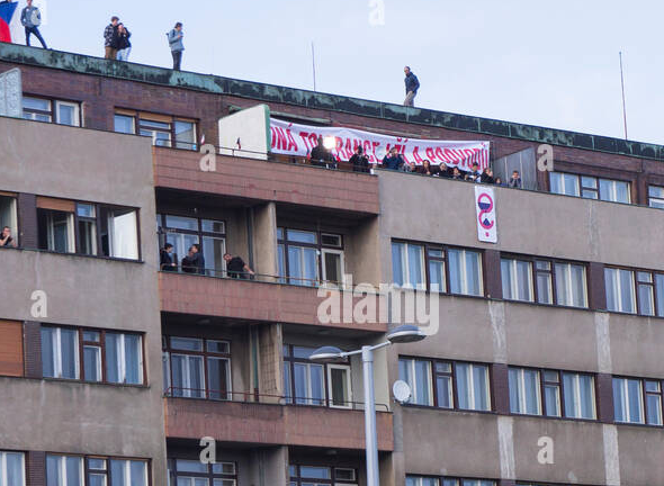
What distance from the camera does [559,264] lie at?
228 feet

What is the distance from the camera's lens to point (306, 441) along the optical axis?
204 ft

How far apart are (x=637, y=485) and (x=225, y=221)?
587 inches

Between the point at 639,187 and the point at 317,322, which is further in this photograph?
the point at 639,187

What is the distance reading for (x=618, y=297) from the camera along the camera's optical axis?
70658 millimetres

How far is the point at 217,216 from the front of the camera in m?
64.6

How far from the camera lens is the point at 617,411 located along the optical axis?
6950cm

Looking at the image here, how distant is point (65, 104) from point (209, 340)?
7.43m

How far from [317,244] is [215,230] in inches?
124

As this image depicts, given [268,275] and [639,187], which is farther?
[639,187]

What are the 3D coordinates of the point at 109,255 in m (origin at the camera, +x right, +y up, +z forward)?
(-5.79, -0.34, 60.96)

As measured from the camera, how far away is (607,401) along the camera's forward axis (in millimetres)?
69205

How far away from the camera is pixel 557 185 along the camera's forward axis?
72488 millimetres

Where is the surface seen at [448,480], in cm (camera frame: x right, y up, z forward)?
(327, -668, 6526)

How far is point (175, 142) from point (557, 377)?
44.3ft

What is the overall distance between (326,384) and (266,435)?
381 cm

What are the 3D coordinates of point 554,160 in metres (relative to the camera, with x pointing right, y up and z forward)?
(6.91, 2.57, 72.59)

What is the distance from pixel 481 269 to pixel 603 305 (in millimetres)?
4693

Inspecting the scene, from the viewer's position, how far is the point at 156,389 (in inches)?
2383

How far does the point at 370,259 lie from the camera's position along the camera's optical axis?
215 feet

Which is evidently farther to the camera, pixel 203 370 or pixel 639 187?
pixel 639 187
